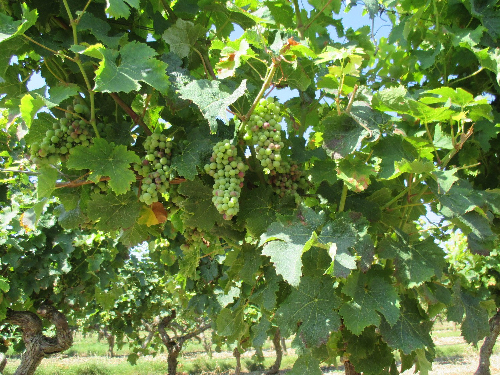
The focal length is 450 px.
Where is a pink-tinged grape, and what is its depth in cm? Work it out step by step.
Pixel: (226, 178)
Edges: (224, 139), (228, 219)
Span in the image = √((228 - 224)² + (219 - 139)²) = 80 px
Real span ≈ 14.3 cm
Distance = focal length · real span / span in the image = 450 · 14.3 / 80 = 80.4 cm
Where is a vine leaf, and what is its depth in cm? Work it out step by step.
Pixel: (291, 242)
Edges: (278, 273), (306, 207)
Span in the image = √((306 - 278)² + (273 - 207)²) = 72 px
Real span ≈ 12.0 cm
Distance = focal length · real span / span in the image = 450 · 12.0 / 72 = 75.0 cm
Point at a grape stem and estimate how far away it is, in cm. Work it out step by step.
Pixel: (263, 87)
Edges: (240, 130), (279, 57)
Span in the image = √((279 - 240)² + (130 - 57)²) = 83 px
Real span ≈ 14.4 cm
Distance = focal length · real span / span in the image = 450 · 14.4 / 83 = 78.1 cm
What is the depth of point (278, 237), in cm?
76.3
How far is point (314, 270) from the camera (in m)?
0.816
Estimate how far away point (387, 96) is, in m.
0.853
